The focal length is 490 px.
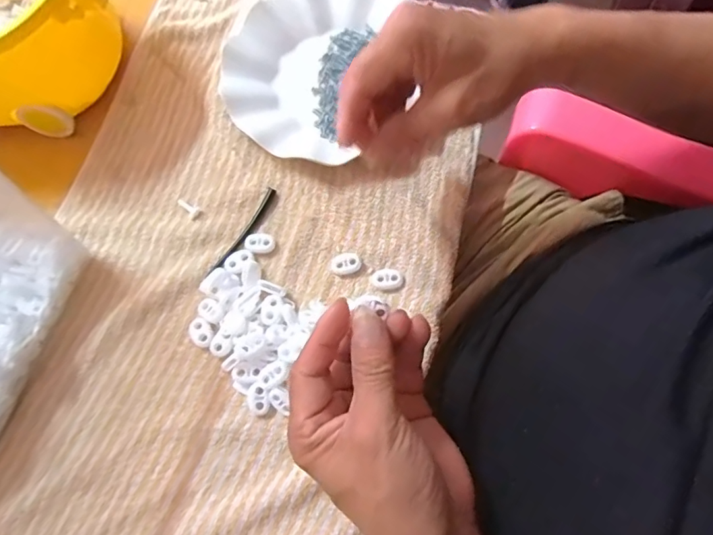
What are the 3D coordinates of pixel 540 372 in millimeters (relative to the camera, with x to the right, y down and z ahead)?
(114, 65, 296)

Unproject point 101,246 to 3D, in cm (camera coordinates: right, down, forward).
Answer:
(-19.8, -1.6, 40.5)

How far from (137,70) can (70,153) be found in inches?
3.68

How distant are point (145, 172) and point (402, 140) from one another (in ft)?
0.804

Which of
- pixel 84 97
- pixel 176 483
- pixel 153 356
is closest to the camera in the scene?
pixel 176 483

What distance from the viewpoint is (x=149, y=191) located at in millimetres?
420

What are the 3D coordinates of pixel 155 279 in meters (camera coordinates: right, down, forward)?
(-0.151, 0.009, 0.389)

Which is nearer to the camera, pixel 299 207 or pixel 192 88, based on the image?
pixel 299 207

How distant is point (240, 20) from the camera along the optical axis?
43.8cm

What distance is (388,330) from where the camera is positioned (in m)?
0.258

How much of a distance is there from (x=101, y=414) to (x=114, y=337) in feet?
0.179

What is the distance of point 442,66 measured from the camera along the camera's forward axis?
0.882 ft

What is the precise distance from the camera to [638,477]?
22.3cm

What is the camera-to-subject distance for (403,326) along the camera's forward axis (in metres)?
0.260

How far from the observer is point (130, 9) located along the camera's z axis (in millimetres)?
536

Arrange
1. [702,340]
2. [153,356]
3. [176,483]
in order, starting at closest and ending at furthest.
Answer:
[702,340], [176,483], [153,356]

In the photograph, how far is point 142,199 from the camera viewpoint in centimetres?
41.7

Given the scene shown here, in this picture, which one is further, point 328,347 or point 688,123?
point 688,123

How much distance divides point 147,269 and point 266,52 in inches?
8.40

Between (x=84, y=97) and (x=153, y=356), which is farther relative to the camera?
(x=84, y=97)

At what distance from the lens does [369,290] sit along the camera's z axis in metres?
0.364

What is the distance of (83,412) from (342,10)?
38.8 cm

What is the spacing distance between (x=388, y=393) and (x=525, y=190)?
0.261 m
